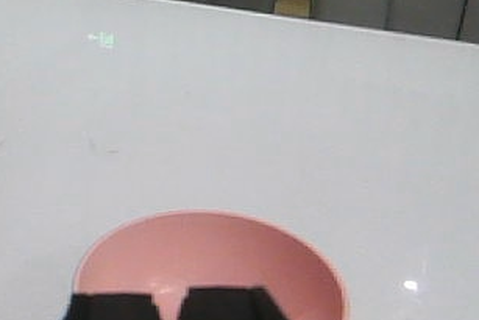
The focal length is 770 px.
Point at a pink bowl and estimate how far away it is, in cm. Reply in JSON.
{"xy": [164, 253], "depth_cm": 43.1}
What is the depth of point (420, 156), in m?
0.62
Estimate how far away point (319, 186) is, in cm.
57.7
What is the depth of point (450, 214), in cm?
55.0
